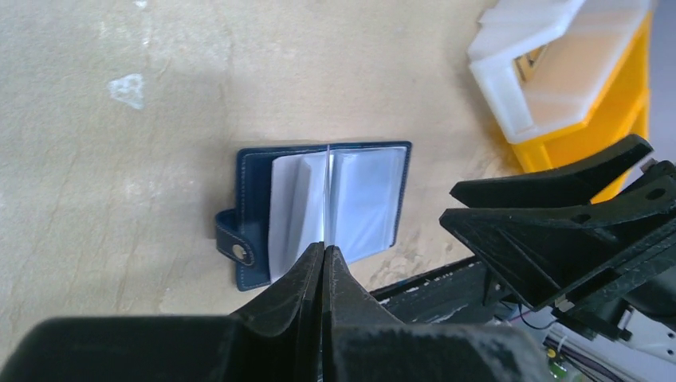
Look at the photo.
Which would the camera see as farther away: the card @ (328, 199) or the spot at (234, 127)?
card @ (328, 199)
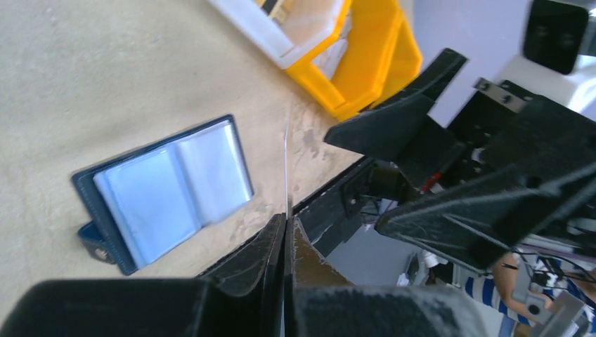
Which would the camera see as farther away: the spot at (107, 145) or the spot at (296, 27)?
spot at (296, 27)
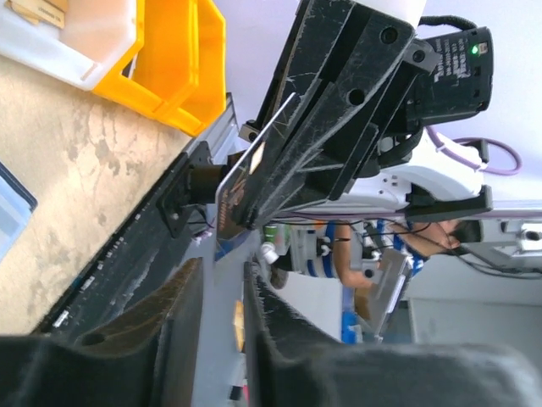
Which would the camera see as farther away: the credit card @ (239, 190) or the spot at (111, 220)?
spot at (111, 220)
